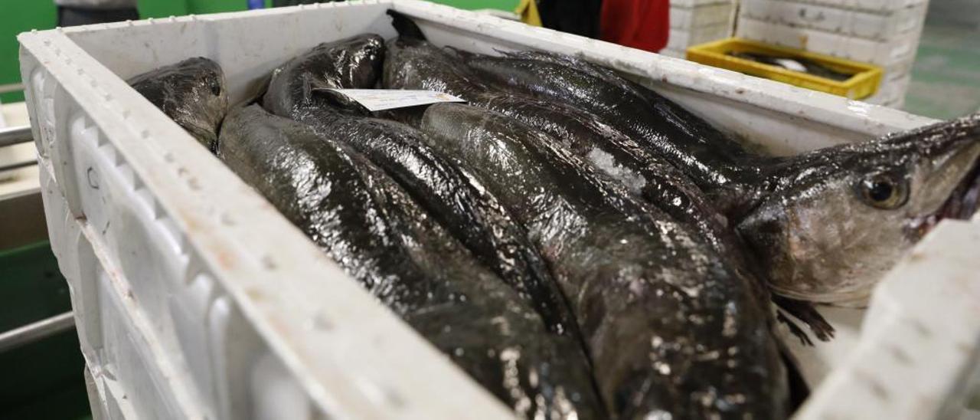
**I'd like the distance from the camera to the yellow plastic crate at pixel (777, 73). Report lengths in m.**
2.39 m

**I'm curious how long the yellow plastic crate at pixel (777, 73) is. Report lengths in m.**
0.54 m

